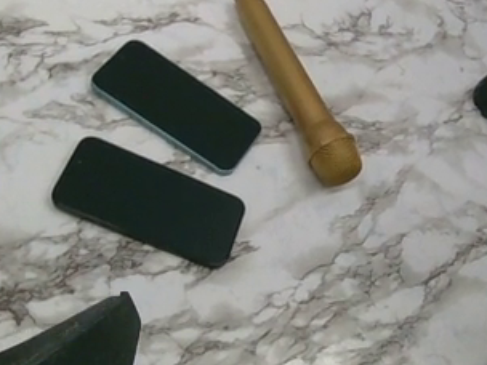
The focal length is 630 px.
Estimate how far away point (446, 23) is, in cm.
78.0
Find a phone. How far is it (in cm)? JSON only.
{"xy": [140, 82], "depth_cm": 56.1}
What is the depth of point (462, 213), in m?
0.654
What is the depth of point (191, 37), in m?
0.617
